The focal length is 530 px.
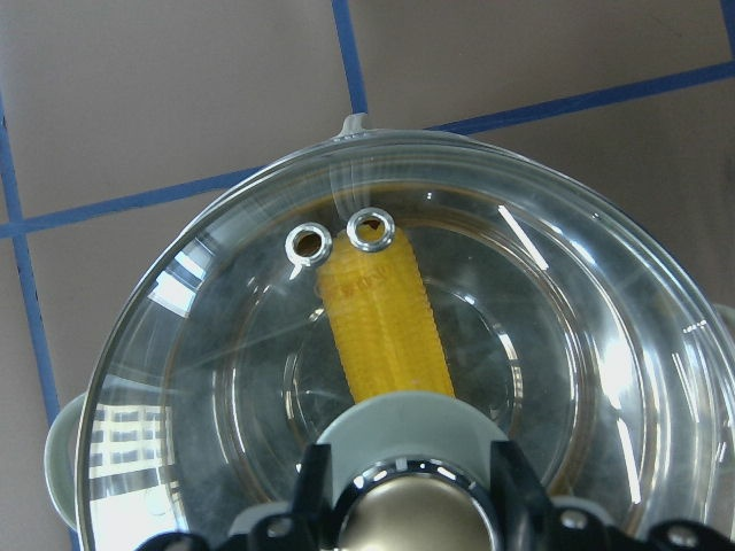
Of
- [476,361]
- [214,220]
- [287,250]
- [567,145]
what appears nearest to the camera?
[214,220]

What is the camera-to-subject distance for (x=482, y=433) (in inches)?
6.30

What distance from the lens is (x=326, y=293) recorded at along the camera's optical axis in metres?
0.255

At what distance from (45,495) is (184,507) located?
0.194 meters

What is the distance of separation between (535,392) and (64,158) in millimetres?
334

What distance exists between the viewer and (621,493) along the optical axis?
236mm

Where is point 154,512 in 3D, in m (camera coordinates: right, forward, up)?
(-0.089, 0.214, -0.098)

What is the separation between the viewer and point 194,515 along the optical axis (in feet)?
0.753

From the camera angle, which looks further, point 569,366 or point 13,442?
point 13,442

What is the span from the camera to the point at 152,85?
354 mm

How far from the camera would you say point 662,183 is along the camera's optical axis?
1.095ft

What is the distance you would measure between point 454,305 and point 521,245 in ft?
0.195

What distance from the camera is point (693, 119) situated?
33.3cm

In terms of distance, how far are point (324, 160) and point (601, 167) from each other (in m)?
0.205

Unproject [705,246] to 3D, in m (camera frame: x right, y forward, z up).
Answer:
(0.208, 0.332, 0.016)

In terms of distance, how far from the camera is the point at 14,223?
35.8 centimetres

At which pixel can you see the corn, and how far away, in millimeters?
(386, 333), 245 millimeters

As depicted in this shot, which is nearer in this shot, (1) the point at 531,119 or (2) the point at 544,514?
(2) the point at 544,514
